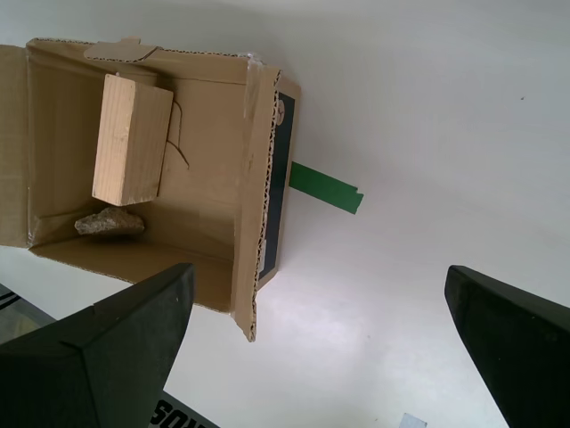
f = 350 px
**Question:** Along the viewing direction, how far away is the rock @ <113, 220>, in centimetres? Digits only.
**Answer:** 37.6

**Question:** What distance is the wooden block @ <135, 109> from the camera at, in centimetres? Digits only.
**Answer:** 32.8

